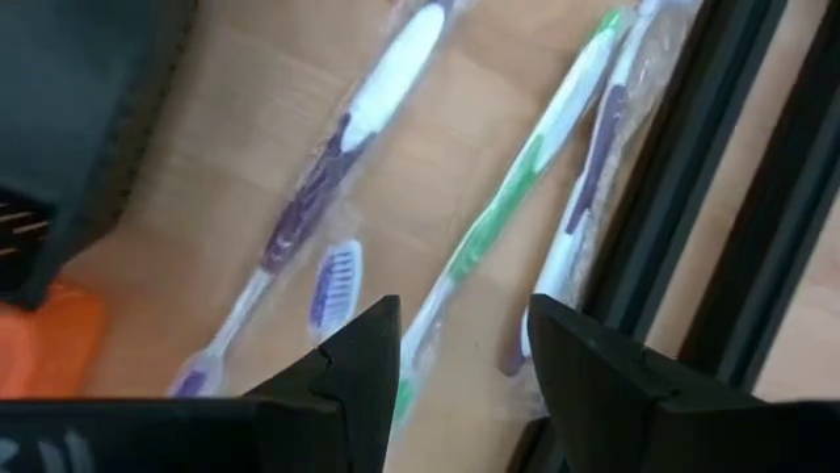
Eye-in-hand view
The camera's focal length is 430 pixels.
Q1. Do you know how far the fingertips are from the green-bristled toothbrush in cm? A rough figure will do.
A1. Looks like 10 cm.

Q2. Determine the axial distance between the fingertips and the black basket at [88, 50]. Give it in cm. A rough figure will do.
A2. That'd be 5 cm.

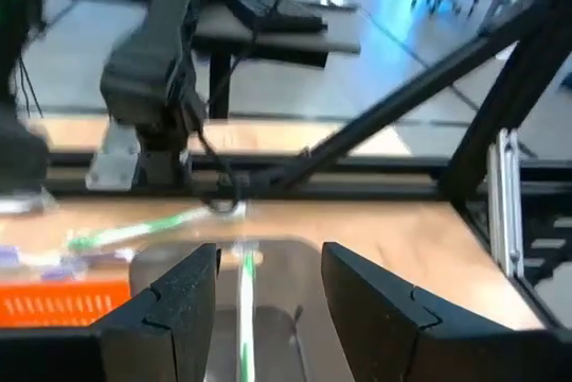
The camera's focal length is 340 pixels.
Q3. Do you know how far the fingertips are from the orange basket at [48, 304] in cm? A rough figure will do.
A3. Looks like 21 cm.

